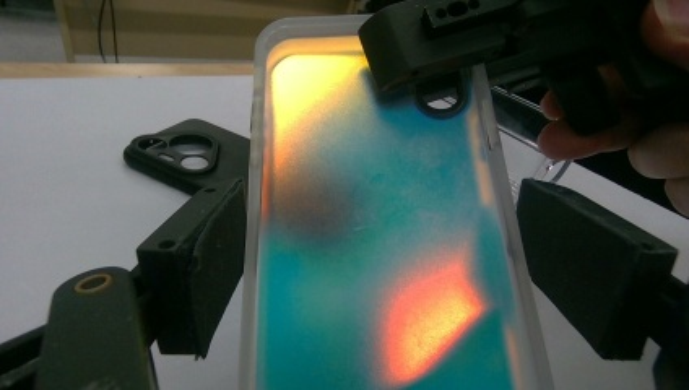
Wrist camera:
Would you say the surface at column 520, row 242 is behind the surface at column 181, row 83, depth-wise, from the camera's view? Return a boolean.
False
The surface at column 202, row 15 — depth in mm?
1449 mm.
What's the 3D distance the surface at column 434, row 359 to the surface at column 181, row 83 in mm?
385 mm.
